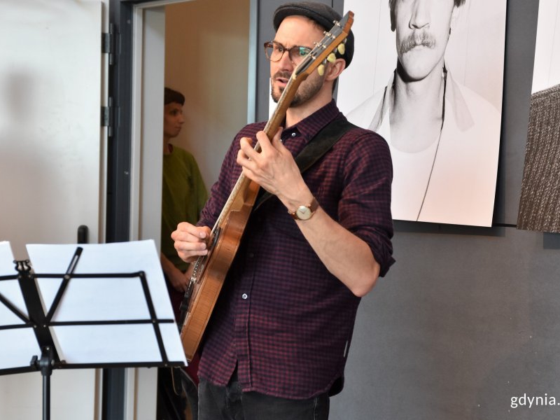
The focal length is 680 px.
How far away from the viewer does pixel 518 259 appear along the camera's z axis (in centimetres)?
214

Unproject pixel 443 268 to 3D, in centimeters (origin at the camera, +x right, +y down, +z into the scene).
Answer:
(55, 20, 230)

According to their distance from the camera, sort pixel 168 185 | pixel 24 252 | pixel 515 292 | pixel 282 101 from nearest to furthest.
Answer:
1. pixel 282 101
2. pixel 515 292
3. pixel 24 252
4. pixel 168 185

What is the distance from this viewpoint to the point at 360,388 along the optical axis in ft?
8.26

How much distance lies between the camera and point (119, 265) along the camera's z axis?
5.01 feet

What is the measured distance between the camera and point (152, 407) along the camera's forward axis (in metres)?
3.33

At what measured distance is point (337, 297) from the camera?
61.3 inches

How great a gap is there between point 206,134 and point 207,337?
3237 millimetres

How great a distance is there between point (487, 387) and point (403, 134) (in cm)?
88

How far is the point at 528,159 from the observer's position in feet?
6.70

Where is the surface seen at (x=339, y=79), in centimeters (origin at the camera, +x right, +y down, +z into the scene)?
(23, -49, 256)

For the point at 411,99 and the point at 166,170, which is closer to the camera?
the point at 411,99

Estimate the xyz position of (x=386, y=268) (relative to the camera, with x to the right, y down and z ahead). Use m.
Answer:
(0.23, 0.13, 1.48)

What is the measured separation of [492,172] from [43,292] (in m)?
1.38

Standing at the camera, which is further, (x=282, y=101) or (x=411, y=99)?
(x=411, y=99)

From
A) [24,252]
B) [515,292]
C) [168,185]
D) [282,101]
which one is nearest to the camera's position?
[282,101]

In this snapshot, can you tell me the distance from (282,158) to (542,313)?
1180 millimetres

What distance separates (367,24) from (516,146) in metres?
0.72

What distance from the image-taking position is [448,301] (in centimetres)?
229

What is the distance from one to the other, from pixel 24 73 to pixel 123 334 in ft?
6.13

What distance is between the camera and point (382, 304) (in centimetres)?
246

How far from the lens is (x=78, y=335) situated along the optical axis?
5.63 ft
